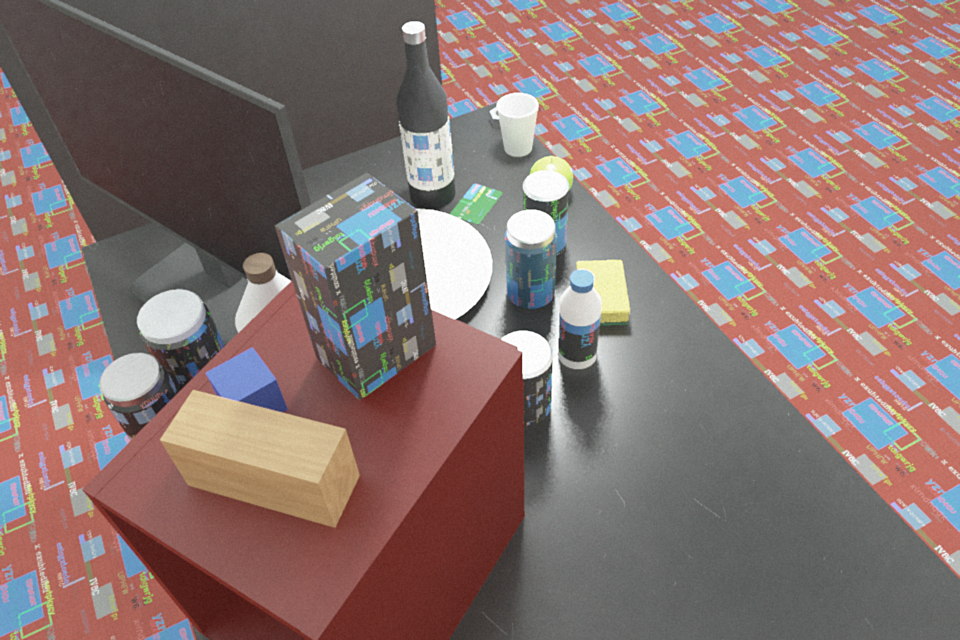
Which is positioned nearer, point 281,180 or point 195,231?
point 281,180

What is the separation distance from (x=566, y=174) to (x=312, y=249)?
77.2 centimetres

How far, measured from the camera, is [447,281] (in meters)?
1.244

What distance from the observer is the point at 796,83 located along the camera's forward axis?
8.739 ft

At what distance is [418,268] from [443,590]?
1.101 ft

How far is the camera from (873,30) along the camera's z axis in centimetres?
284.4

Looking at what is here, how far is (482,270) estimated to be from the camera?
123.8 cm

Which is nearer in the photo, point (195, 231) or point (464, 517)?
point (464, 517)

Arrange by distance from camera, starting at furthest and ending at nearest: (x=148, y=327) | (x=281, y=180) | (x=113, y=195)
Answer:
1. (x=113, y=195)
2. (x=148, y=327)
3. (x=281, y=180)

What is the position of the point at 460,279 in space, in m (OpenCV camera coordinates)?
(-0.029, -0.060, 1.241)

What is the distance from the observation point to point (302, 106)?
1703 mm

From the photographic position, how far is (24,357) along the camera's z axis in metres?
2.061

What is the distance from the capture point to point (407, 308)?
699mm

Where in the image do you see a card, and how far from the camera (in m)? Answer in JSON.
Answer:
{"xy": [476, 204], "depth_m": 1.359}

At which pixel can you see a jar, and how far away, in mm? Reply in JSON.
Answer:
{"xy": [179, 334], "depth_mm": 1023}

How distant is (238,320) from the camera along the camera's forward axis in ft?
2.928

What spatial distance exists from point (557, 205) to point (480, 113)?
0.409 m

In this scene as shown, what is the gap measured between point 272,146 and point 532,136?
2.106 feet

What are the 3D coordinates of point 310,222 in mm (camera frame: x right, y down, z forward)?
(-129, -74, 634)
